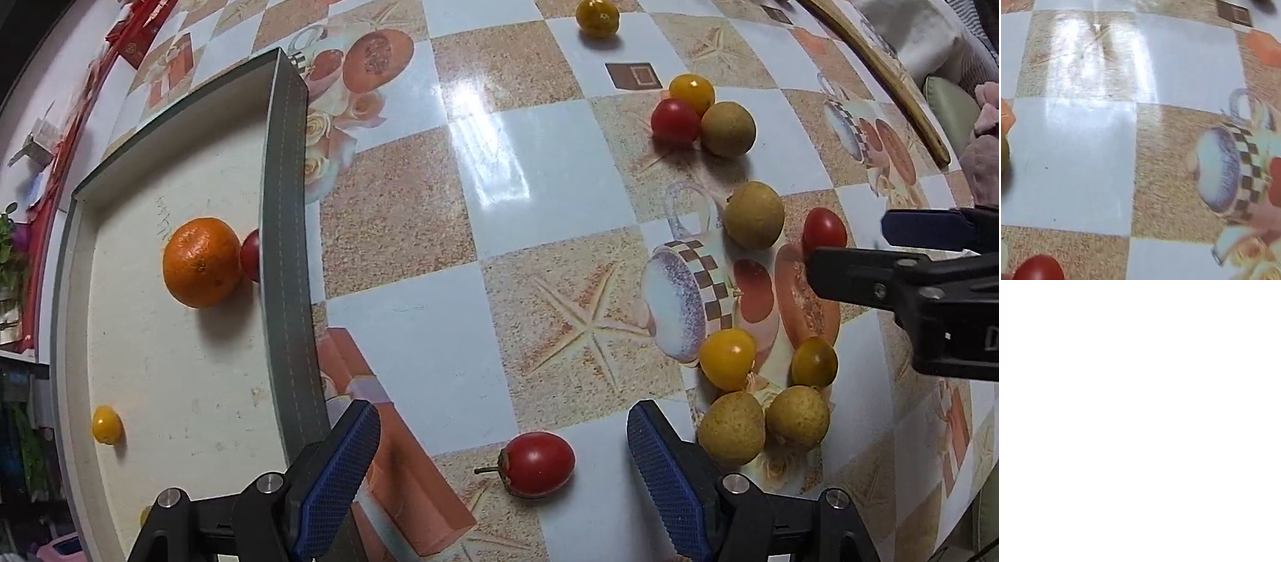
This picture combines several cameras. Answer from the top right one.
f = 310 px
<question>I want to know how far point (x=1138, y=259) is from the camera. In cm, please. Digits only.</question>
<answer>13.0</answer>
<question>what is distance of point (x=1200, y=158) to the camera
In cm, please. Digits only.</question>
<answer>15.1</answer>
<question>Find the depth of point (x=1072, y=257). In cm, please. Digits only.</question>
<answer>12.6</answer>
<question>What's the distance to point (x=1150, y=127) from the camera position? In cm, please. Digits only.</question>
<answer>15.4</answer>
<question>Find the depth of point (x=1062, y=22). In cm, please. Digits only.</question>
<answer>17.5</answer>
<question>What's the z-distance of point (x=1150, y=33) from the camera? In cm, please. Digits only.</question>
<answer>17.8</answer>
<question>Is the separation between point (x=1022, y=48) and the camera under 30 cm?</question>
<answer>yes</answer>
<question>What is the true 3D distance from point (x=1138, y=259) to point (x=1072, y=257)? In cm, please. Digits only.</question>
<answer>3.0</answer>
